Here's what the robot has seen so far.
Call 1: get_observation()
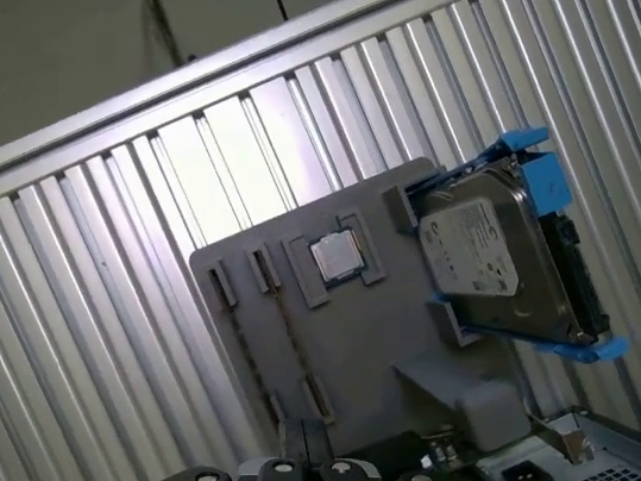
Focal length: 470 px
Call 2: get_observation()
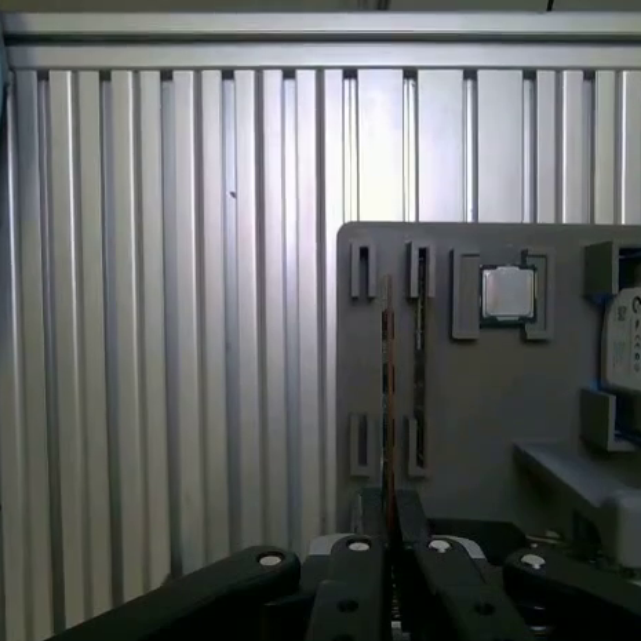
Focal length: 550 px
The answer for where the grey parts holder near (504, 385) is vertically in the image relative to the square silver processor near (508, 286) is down.
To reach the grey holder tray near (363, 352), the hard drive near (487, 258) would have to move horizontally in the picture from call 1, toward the left.
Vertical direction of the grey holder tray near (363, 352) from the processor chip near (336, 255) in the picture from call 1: down
